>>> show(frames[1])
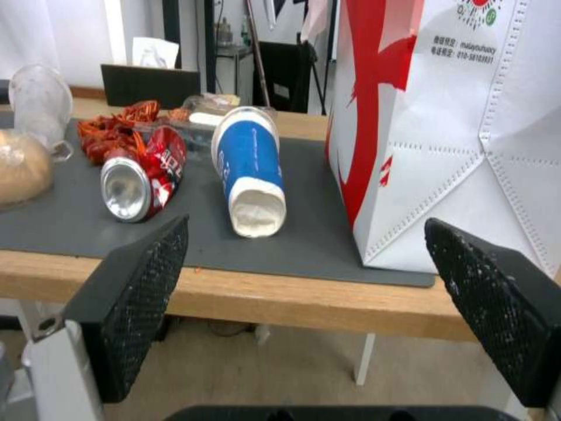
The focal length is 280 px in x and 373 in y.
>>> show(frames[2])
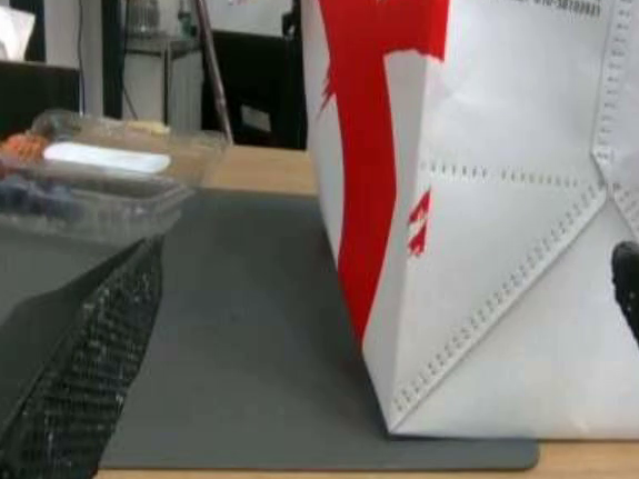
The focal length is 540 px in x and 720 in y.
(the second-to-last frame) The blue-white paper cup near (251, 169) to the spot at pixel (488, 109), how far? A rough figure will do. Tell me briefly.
~22 centimeters
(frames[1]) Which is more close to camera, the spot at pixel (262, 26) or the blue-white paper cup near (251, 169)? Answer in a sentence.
The blue-white paper cup near (251, 169) is closer.
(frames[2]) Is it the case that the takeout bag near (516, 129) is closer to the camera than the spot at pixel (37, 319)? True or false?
false
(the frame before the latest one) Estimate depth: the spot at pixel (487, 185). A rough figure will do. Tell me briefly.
Estimated at 25 centimeters.
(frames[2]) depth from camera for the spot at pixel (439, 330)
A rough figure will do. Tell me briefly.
About 24 centimeters from the camera.
